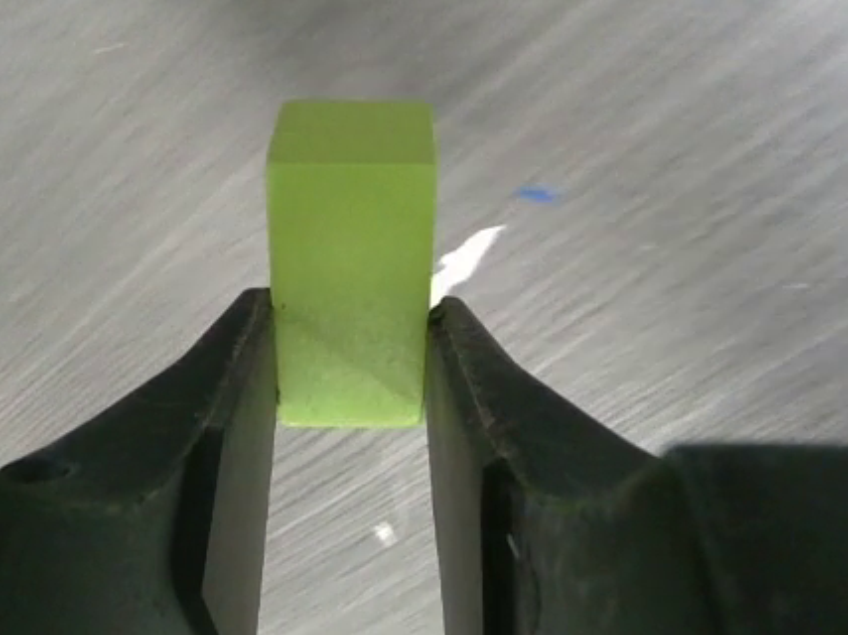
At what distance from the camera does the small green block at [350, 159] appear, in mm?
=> 123
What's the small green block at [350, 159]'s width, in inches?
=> 0.9
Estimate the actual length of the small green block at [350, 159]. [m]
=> 0.053
